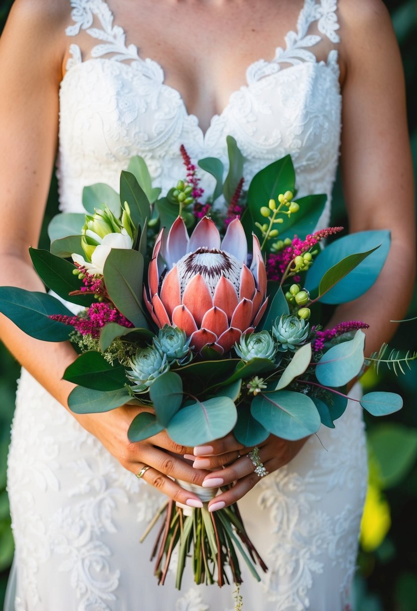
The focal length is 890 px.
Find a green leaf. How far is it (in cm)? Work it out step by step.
Pixel: (356, 274)
Endpoints: (314, 294), (389, 234)
Span in pixels = √((389 - 314)² + (294 - 234)²) = 96 px
Real span ≈ 11.0 cm
Depth = focal length × real span / span in pixels = 890 × 11.0 / 96 = 102.0 cm
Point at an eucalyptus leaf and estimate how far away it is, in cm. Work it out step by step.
Pixel: (286, 413)
Endpoints: (252, 404), (320, 423)
Span in pixels = √((320 - 252)² + (423 - 404)²) = 71 px
Real span ≈ 6.6 cm
Depth = focal length × real span / span in pixels = 890 × 6.6 / 71 = 82.7 cm
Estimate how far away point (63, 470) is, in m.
1.109
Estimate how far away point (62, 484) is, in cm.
110.5
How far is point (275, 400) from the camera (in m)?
0.849
